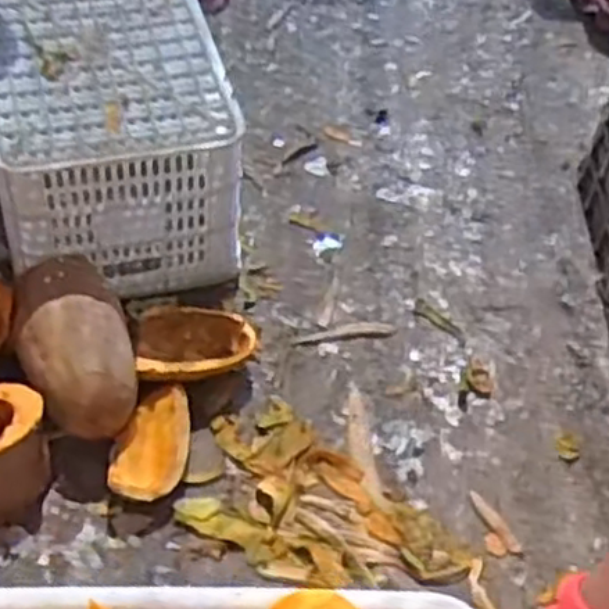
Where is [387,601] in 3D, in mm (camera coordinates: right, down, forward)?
(54, 191, 611)

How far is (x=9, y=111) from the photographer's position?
1.216 metres

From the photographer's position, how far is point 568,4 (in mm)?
1914

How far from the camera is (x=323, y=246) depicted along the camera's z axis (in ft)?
4.969

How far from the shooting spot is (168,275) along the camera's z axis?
4.615ft

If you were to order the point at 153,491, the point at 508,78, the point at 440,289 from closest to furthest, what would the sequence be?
the point at 153,491
the point at 440,289
the point at 508,78

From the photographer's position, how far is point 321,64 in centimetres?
176.8

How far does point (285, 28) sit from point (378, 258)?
542 millimetres

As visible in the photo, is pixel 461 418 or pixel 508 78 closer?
pixel 461 418

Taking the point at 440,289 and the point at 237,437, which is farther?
the point at 440,289

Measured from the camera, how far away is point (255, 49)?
1759 mm

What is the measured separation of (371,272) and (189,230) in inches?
12.19

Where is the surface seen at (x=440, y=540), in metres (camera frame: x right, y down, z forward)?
(0.176, 0.305, 1.234)

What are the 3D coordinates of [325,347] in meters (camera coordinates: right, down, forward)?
(0.030, 0.063, 1.412)

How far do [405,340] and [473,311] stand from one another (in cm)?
12.6

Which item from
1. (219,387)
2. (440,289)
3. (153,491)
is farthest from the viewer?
(440,289)

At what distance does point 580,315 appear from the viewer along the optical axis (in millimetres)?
1499

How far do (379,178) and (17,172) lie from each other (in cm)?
66.4

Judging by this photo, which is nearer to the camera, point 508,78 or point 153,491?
point 153,491

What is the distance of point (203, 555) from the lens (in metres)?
1.179

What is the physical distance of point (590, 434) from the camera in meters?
1.376

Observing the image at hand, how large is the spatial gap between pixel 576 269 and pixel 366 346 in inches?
15.32

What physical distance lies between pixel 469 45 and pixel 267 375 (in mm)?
854
